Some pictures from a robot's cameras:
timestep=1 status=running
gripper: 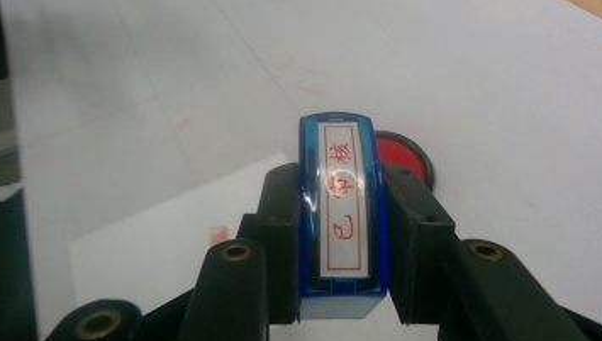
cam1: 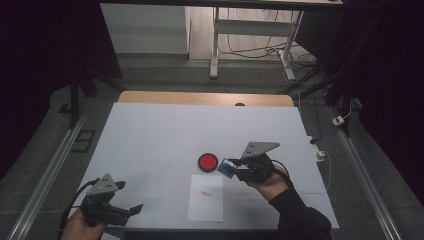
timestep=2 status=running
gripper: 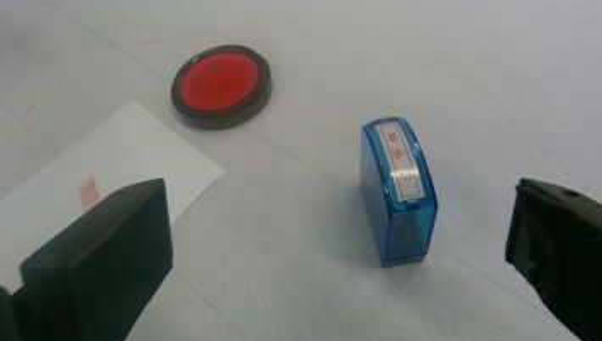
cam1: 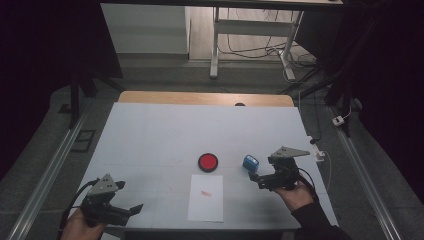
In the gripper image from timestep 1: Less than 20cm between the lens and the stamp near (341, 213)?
yes
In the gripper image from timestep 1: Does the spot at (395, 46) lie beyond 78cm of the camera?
no
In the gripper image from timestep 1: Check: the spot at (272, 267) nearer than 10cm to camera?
yes
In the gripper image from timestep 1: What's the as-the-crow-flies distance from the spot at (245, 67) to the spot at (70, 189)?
Close to 16.5cm.
